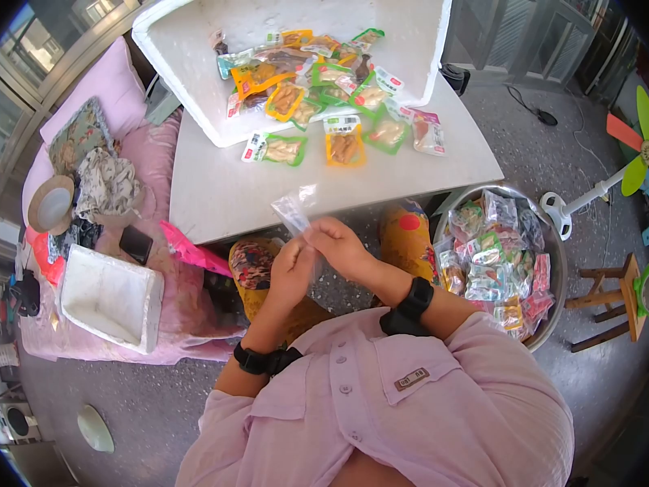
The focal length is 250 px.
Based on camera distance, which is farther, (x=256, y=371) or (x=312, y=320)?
(x=312, y=320)

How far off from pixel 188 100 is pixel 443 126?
561 mm

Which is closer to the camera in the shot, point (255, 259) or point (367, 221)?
point (255, 259)

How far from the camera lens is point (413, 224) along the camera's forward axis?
47.5 cm

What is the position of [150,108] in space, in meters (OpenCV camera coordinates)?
(-0.641, -0.501, 0.645)

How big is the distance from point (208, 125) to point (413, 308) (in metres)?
0.515

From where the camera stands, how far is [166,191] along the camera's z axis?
0.601 meters

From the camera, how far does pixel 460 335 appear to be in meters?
0.286

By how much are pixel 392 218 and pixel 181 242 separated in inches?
18.09

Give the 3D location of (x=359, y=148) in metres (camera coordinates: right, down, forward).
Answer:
(0.074, -0.201, 0.494)

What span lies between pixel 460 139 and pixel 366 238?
53.0 cm

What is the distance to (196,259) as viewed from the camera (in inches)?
19.41

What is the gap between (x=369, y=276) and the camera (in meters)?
0.321

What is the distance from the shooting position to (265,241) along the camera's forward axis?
55.2 cm

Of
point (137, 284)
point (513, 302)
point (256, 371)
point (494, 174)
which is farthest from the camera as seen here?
point (513, 302)

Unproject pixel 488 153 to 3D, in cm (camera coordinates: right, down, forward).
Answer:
(38.9, -21.2, 46.7)

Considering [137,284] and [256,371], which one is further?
[137,284]

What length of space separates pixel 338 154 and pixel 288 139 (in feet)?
0.392

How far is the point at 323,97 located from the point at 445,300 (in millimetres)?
467

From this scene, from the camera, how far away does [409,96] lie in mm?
490

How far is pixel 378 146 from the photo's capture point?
0.490 m

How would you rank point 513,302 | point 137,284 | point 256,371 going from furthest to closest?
point 513,302 > point 137,284 > point 256,371

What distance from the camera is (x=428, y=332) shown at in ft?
1.044
